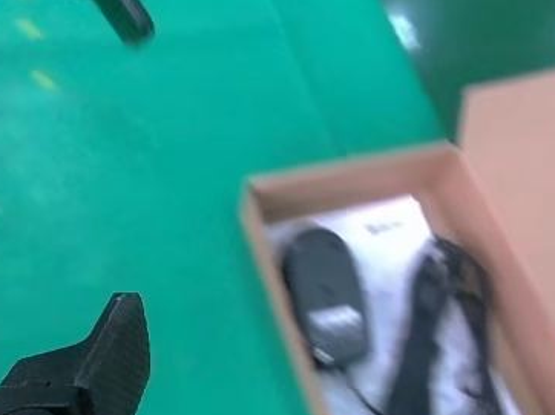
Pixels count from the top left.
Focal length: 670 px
From the look of it, the mouse at pixel [328, 296] is forty-nine centimetres from the camera.
In reality, the mouse at pixel [328, 296] is five centimetres wide.
In real life, the mouse at pixel [328, 296] is about ten centimetres long.
